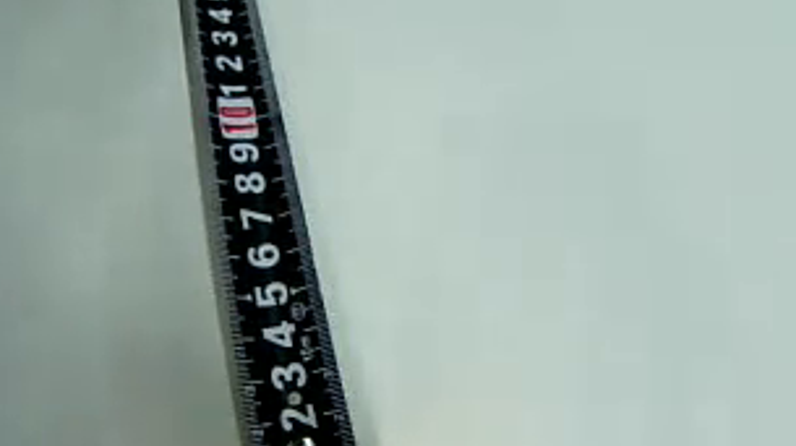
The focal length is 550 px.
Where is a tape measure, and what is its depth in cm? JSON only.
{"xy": [288, 384], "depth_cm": 12.1}
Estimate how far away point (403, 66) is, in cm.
16.3
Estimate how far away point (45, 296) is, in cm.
14.3
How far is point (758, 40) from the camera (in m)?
0.167
